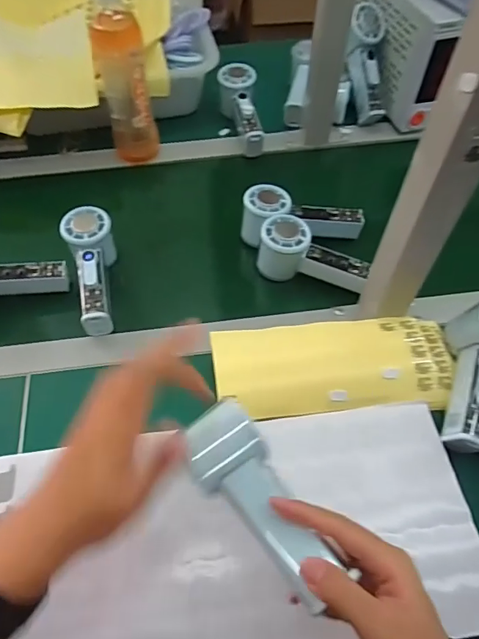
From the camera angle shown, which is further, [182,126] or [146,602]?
[182,126]

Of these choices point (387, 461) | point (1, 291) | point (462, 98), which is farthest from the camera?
point (1, 291)

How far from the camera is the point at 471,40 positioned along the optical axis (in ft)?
0.978

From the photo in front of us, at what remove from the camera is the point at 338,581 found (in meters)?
0.256

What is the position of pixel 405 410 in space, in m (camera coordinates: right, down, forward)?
(0.159, 0.089, 0.433)

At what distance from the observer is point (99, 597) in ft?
1.119

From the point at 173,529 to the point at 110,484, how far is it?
0.149 metres

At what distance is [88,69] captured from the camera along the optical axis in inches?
24.38

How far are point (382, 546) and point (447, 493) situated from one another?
157mm

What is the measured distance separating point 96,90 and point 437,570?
0.672 meters

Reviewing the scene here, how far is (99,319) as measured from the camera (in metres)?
0.486

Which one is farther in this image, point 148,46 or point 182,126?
point 182,126

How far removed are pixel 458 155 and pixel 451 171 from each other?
0.052 ft

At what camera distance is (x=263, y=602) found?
34.3cm

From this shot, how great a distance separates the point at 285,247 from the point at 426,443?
253 mm

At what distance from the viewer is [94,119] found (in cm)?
68.8

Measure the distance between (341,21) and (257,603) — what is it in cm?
64.9

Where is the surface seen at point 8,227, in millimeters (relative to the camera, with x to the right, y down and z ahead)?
(-476, -187, 921)

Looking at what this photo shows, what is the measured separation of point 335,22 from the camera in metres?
0.587

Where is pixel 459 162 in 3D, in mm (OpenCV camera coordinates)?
(160, -113, 344)

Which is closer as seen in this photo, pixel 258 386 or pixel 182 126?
pixel 258 386

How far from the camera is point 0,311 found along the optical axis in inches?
21.38

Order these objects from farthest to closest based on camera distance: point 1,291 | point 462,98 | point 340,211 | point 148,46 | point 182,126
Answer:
1. point 182,126
2. point 148,46
3. point 340,211
4. point 1,291
5. point 462,98
